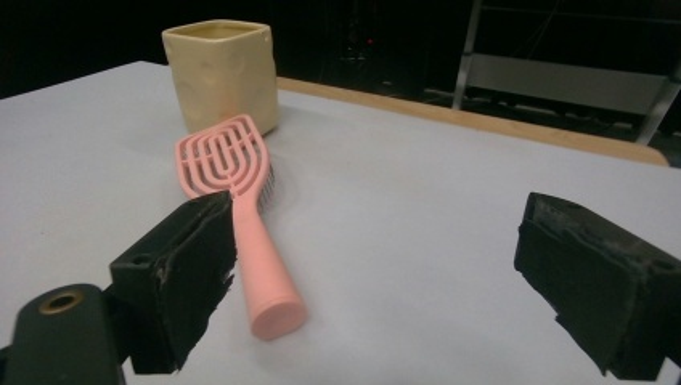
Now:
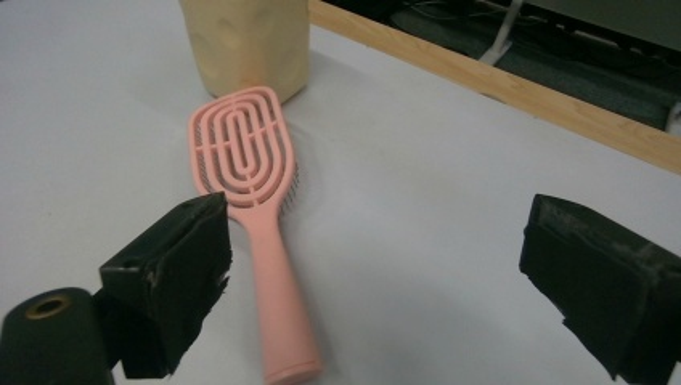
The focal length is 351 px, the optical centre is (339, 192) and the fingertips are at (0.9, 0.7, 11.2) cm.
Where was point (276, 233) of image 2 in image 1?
[256, 214]
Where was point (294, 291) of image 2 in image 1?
[274, 255]
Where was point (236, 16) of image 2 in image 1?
[214, 59]
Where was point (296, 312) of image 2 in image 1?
[277, 265]
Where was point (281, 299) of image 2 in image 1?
[263, 257]
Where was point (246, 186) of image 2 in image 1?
[227, 183]
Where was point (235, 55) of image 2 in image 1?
[214, 92]
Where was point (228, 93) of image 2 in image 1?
[210, 127]
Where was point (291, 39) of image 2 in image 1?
[261, 80]
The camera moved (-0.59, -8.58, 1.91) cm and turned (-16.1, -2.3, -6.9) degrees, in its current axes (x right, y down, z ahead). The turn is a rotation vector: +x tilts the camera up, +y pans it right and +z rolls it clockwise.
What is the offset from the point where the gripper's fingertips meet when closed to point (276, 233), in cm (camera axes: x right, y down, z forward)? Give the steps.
In image 1: (256, 214)
Lens distortion: small
Without the rotation = (256, 214) rotated by (16.1, 2.3, 6.9) degrees = (273, 105)
Disparity in y = 105 - 233 = -128 px
Pixels from centre = 105 - 192 = -87 px
Depth = (focal length * move down - pixels from centre * move ahead) / disparity = (351 * (-8.58) - (-87) * 1.91) / (-128) = (-3011.58 - (-166.17)) / (-128) = -2845.41 / (-128) = 22.2 cm
Right of the camera = (x - centre x) * depth / focal length = (276 - 339) * 22.2 / 351 = -4.0 cm
Down from the camera = (y - centre y) * depth / focal length = (233 - 192) * 22.2 / 351 = 2.6 cm
Offset = (right, down, depth) - fingertips = (-4.0, 2.6, 22.2) - (0.9, 0.7, 11.2) = (-4.9, 1.9, 11.0) cm
Would closing now pinch that exact spot? no
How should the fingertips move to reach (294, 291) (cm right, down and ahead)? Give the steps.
In image 1: (274, 255)
Lens distortion: small
Without the rotation = (274, 255) rotated by (16.1, 2.3, 6.9) degrees = (288, 148)
Disparity in y = 148 - 291 = -143 px
Pixels from centre = 148 - 192 = -44 px
Depth = (focal length * move down - pixels from centre * move ahead) / disparity = (351 * (-8.58) - (-44) * 1.91) / (-143) = (-3011.58 - (-84.04)) / (-143) = -2927.54 / (-143) = 20.5 cm
Right of the camera = (x - centre x) * depth / focal length = (294 - 339) * 20.5 / 351 = -2.6 cm
Down from the camera = (y - centre y) * depth / focal length = (291 - 192) * 20.5 / 351 = 5.8 cm
Offset = (right, down, depth) - fingertips = (-2.6, 5.8, 20.5) - (0.9, 0.7, 11.2) = (-3.5, 5.1, 9.3) cm
Would closing now pinch that exact spot? no
